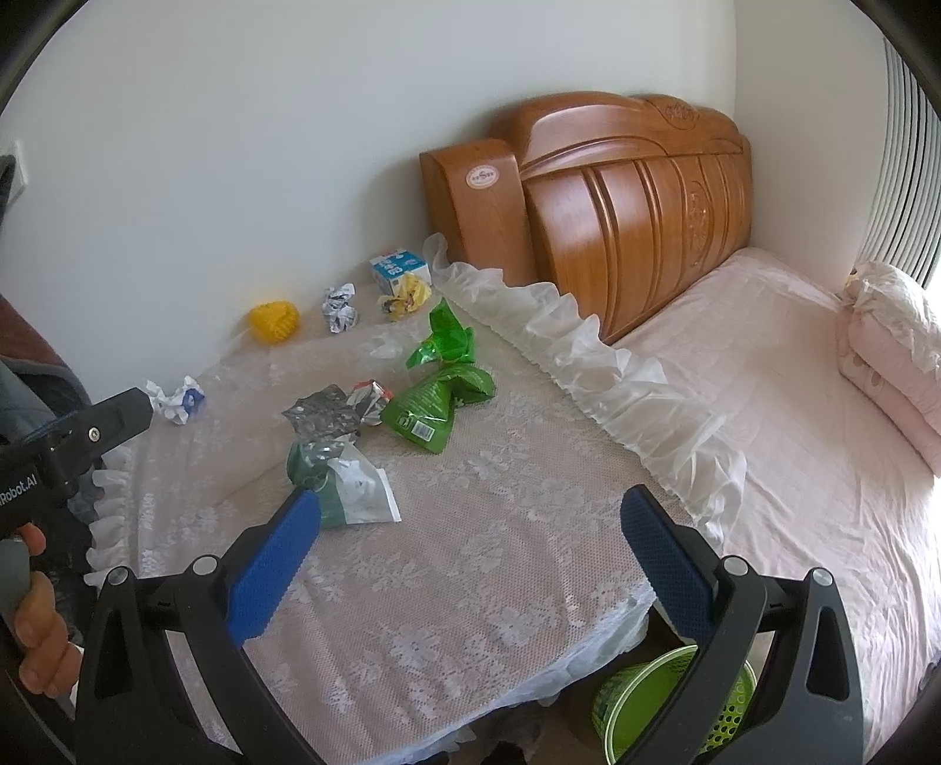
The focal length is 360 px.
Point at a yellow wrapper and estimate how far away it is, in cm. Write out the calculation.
Position in the image: (413, 290)
Endpoints: (389, 313), (423, 280)
Span in the image = sqrt((423 - 389)**2 + (313 - 280)**2) = 47 px
Actual span ~ 6.5 cm
Depth = focal length * actual span / span in the image = 360 * 6.5 / 47 = 49.8 cm
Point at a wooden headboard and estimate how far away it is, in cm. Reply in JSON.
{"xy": [619, 200], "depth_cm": 62.6}
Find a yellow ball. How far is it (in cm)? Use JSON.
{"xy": [276, 319], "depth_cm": 48.4}
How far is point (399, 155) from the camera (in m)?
0.492
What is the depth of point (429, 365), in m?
0.361
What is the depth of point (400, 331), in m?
0.468
